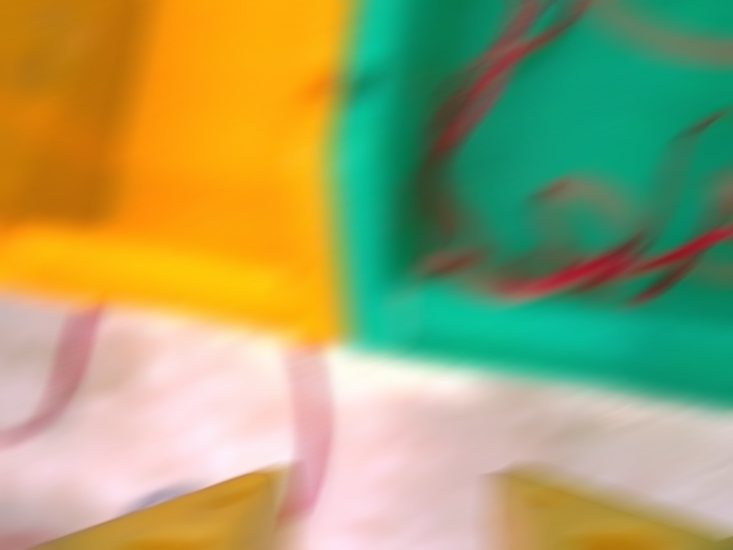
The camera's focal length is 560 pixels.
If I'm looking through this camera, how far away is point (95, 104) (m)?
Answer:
0.205
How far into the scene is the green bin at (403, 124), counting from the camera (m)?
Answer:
0.135
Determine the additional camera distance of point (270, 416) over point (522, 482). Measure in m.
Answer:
0.113
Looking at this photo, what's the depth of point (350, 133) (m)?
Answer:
0.115
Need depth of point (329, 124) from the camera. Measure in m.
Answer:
0.119
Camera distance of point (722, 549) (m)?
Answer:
0.062
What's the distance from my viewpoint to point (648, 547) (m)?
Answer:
0.068
